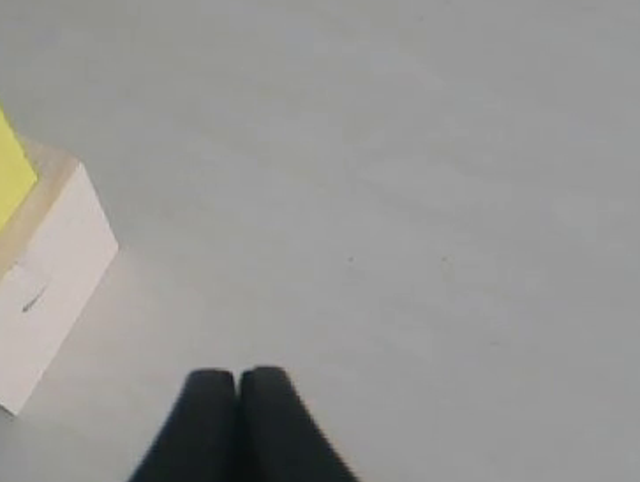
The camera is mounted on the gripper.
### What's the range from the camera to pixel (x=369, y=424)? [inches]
13.4 in

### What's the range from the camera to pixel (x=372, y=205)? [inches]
14.8 in

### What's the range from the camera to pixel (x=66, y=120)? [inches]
15.4 in

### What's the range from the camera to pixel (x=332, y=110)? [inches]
15.6 in

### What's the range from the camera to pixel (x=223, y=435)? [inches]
3.8 in

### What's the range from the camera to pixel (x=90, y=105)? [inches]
15.5 in

